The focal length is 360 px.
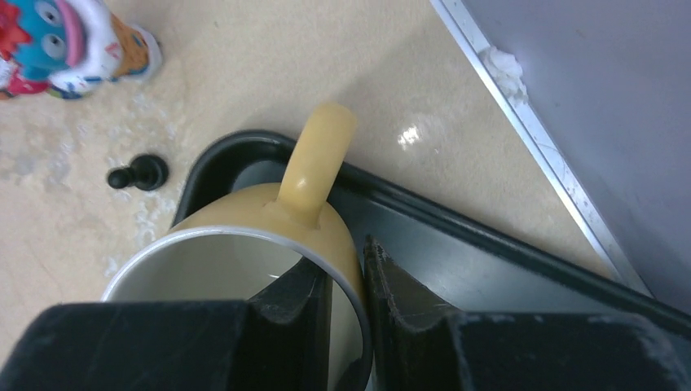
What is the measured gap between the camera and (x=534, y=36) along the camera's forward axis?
0.18 meters

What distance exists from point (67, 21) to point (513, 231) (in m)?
0.23

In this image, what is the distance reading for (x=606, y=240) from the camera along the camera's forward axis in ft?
0.77

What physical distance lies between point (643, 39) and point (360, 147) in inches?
4.91

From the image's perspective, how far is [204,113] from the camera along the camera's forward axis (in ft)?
0.64

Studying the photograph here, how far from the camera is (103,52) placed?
143 millimetres

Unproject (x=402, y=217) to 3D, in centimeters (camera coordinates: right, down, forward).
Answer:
(2.8, 0.9, 19.9)

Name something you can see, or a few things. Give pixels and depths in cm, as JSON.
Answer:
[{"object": "yellow mug", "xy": [245, 213], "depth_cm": 10.3}, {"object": "black tray", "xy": [490, 269], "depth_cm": 20.2}]

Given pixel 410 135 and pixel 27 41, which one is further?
pixel 410 135

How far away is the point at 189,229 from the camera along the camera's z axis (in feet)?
0.32

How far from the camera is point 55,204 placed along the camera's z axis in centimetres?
20.8

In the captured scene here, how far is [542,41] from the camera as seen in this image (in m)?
0.18

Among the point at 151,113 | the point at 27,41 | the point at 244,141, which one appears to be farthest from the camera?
the point at 151,113

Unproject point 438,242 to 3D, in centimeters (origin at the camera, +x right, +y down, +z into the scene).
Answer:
(4.9, 2.4, 20.1)

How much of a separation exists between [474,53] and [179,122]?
16.4 centimetres

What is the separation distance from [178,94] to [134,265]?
12.7 centimetres

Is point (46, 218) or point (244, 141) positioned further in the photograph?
point (46, 218)

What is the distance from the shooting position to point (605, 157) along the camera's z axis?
19.4cm
